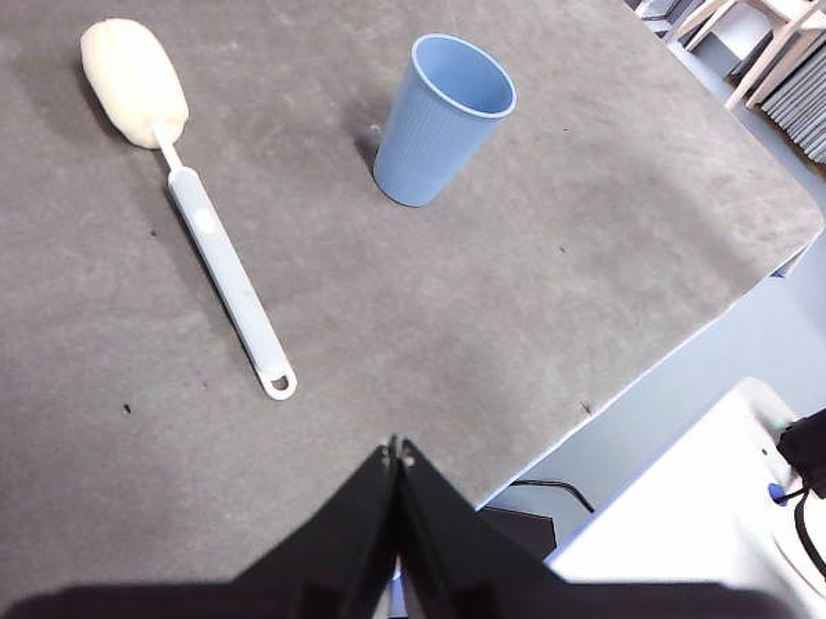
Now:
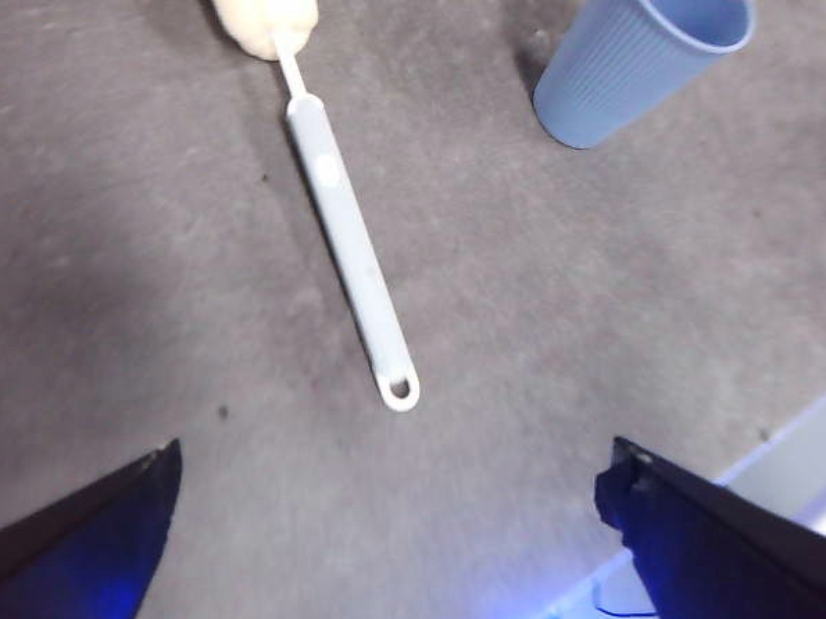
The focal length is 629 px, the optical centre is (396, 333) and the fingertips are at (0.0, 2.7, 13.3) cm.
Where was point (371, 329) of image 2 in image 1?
[251, 339]
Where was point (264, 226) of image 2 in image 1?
[155, 268]
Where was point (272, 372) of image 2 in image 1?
[168, 376]
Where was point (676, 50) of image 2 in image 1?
[460, 119]
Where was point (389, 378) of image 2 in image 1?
[269, 375]
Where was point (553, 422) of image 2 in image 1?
[412, 405]
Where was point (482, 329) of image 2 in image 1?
[347, 338]
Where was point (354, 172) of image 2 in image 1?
[229, 227]
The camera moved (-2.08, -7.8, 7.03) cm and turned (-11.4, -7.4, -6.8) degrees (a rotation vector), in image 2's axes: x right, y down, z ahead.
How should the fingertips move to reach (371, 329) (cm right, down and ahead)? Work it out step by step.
In image 1: (251, 339)
Lens distortion: small
Without the rotation = (251, 339) rotated by (11.4, 7.4, 6.8) degrees = (340, 201)
Disparity in y = 201 - 329 = -128 px
Pixels from centre = 201 - 333 = -132 px
Depth = (focal length × move down - pixels from centre × move ahead) / disparity = (629 × (-7.8) - (-132) × 7.03) / (-128) = (-4906.2 - (-927.96)) / (-128) = -3978.24 / (-128) = 31.1 cm
Right of the camera = (x - centre x) × depth / focal length = (371 - 396) × 31.1 / 629 = -1.2 cm
Down from the camera = (y - centre y) × depth / focal length = (329 - 333) × 31.1 / 629 = -0.2 cm
From the fingertips = (right, down, depth) - fingertips = (-1.2, -0.2, 31.1) - (0.0, 2.7, 13.3) = (-1.2, -2.9, 17.8) cm
Would closing now pinch that exact spot? no
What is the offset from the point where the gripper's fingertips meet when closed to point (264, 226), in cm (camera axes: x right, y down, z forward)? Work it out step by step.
In image 1: (155, 268)
Lens distortion: small
Without the rotation = (155, 268) rotated by (11.4, 7.4, 6.8) degrees = (252, 118)
Disparity in y = 118 - 226 = -108 px
Pixels from centre = 118 - 333 = -215 px
Depth = (focal length × move down - pixels from centre × move ahead) / disparity = (629 × (-7.8) - (-215) × 7.03) / (-108) = (-4906.2 - (-1511.45)) / (-108) = -3394.75 / (-108) = 31.4 cm
Right of the camera = (x - centre x) × depth / focal length = (264 - 396) × 31.4 / 629 = -6.6 cm
Down from the camera = (y - centre y) × depth / focal length = (226 - 333) × 31.4 / 629 = -5.3 cm
From the fingertips = (right, down, depth) - fingertips = (-6.6, -5.3, 31.4) - (0.0, 2.7, 13.3) = (-6.6, -8.0, 18.1) cm
Would closing now pinch that exact spot? no
